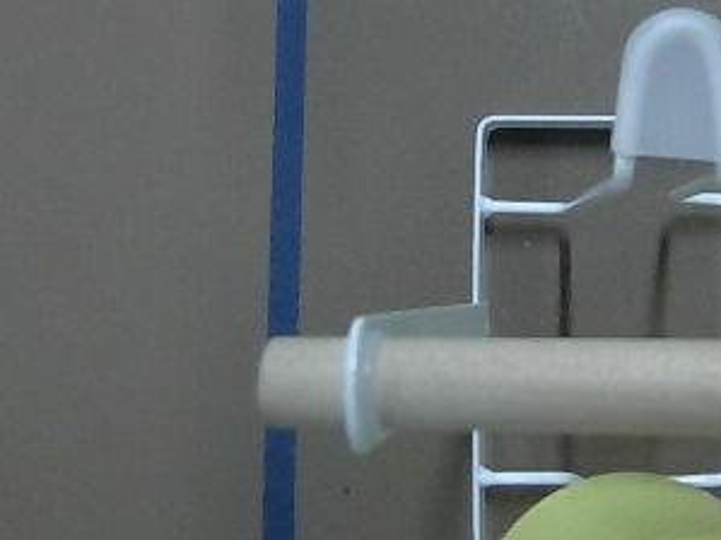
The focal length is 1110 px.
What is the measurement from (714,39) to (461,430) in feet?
0.240

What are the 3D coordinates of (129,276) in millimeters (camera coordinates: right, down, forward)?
(-71, 1, 363)

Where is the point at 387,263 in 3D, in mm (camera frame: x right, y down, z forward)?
(8, -2, 344)

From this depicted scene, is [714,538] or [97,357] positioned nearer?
[714,538]

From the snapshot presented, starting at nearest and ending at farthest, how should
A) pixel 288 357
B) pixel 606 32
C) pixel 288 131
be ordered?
pixel 288 357 → pixel 606 32 → pixel 288 131

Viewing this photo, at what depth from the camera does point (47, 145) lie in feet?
1.216

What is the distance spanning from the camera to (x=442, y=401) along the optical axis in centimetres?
16.4

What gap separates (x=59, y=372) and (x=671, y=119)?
0.246 m

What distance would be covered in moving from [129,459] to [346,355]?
21.0 centimetres

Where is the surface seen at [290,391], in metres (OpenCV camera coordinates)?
(-0.010, 0.018, 0.168)

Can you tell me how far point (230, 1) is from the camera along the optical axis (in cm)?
35.8

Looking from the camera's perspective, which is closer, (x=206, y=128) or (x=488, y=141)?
(x=488, y=141)

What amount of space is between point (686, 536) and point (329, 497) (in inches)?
6.71

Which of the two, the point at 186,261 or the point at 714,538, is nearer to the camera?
the point at 714,538

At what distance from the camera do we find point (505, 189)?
335mm

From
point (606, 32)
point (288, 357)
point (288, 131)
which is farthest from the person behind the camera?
point (288, 131)

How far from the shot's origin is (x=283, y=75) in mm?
354

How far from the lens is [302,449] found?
0.348 meters

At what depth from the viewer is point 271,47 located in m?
0.355

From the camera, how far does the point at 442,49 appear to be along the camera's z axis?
34.2 cm

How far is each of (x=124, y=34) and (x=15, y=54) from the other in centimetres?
3.7

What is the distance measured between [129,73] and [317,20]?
63 millimetres

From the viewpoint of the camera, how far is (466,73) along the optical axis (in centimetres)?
34.0
